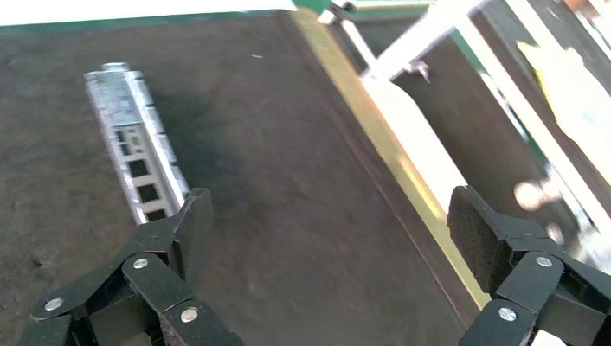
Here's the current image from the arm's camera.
1. Of the point at (414, 41) and the point at (603, 95), which sits deeper in the scene?
[a] the point at (603, 95)
[b] the point at (414, 41)
a
2. Report the depth difference of the point at (178, 144) with respect to the point at (73, 234).
[a] 0.060m
[b] 0.033m
a
3. Let me know the depth of the point at (267, 137).
[a] 0.199m
[b] 0.342m
[c] 0.116m
[d] 0.589m
b
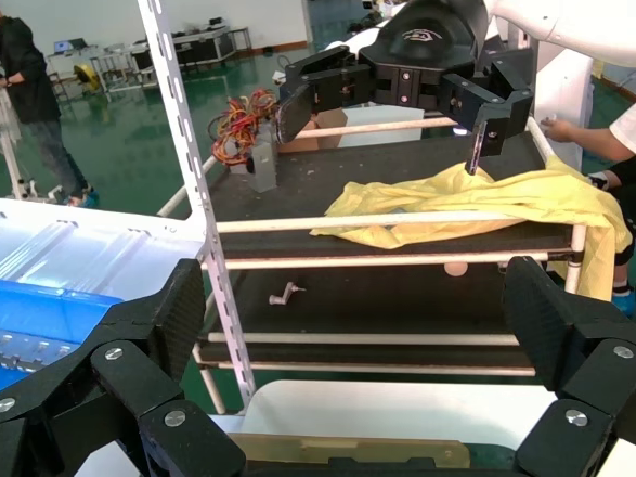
4. Of the point at (138, 150) and the point at (50, 34), which sits deeper in the scene?
[a] the point at (50, 34)
[b] the point at (138, 150)
a
5. Report the depth difference of the point at (314, 133) with respect to the point at (341, 248).
[a] 0.879m
[b] 0.552m
b
6. Let me know the depth of the point at (490, 220).
[a] 1.062m
[b] 0.567m
a
